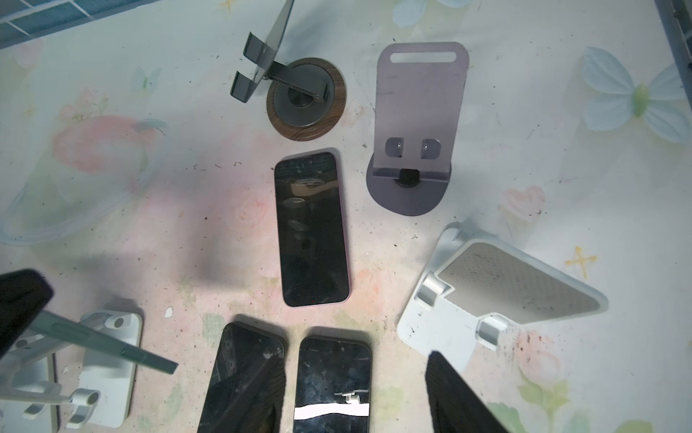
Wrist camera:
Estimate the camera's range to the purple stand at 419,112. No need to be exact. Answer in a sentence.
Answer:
The purple stand at 419,112 sits 17 cm from the camera.
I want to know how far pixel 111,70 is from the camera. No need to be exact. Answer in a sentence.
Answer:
Pixel 111,70 appears at a camera distance of 34 cm.
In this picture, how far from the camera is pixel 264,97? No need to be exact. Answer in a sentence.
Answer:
From where the picture was taken, pixel 264,97 is about 30 cm away.
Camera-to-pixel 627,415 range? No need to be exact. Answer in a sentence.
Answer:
As far as I can tell, pixel 627,415 is 20 cm from the camera.
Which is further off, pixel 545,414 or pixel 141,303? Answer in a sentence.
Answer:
Of the two, pixel 545,414 and pixel 141,303, the farther is pixel 141,303.
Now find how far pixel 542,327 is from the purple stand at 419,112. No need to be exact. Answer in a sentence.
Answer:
The real-world distance between the purple stand at 419,112 and pixel 542,327 is approximately 21 cm.
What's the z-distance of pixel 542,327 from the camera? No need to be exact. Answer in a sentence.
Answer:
In camera coordinates, pixel 542,327 has a depth of 22 cm.
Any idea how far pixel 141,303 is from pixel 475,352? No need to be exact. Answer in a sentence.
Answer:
The distance separating pixel 141,303 and pixel 475,352 is roughly 36 cm.
